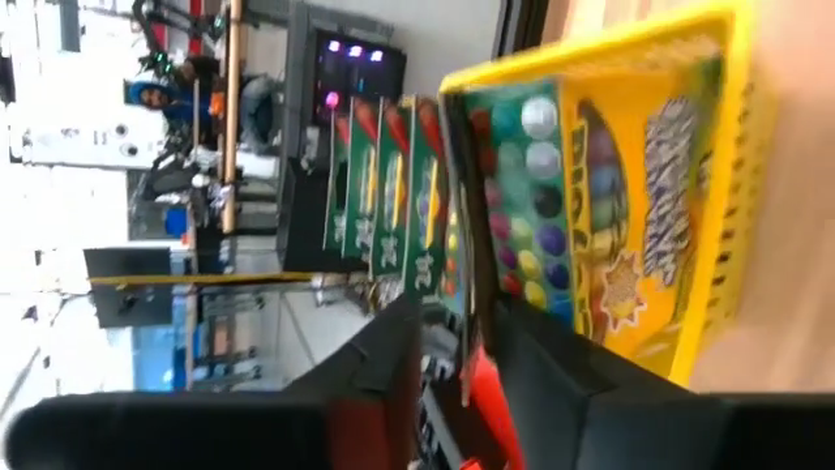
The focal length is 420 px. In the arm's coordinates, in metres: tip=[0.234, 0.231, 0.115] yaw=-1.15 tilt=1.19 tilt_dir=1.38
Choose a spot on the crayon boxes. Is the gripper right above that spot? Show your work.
Crayon boxes: at (425, 203)
Where the gripper would land: (460, 312)
Error right in the picture ≈ 0.000 m
Error up in the picture ≈ 0.029 m
Picture right, in the arm's axes = (cos(yaw), sin(yaw)) = (cos(-1.15), sin(-1.15)) = (0.408, -0.913)
Picture up, in the arm's axes = (-sin(yaw), cos(yaw)) = (0.913, 0.408)
Move = error right * picture right + error up * picture up = 0.000 * (0.408, -0.913) + 0.029 * (0.913, 0.408) = (0.026, 0.012) m
Target = tip + move = (0.234, 0.231) + (0.026, 0.012) = (0.260, 0.243) m
Distance to move = sqrt(0.026^2 + 0.012^2) = 0.029 m
Lined up (within 0.02 m)? 0.029 >= 0.02, so no
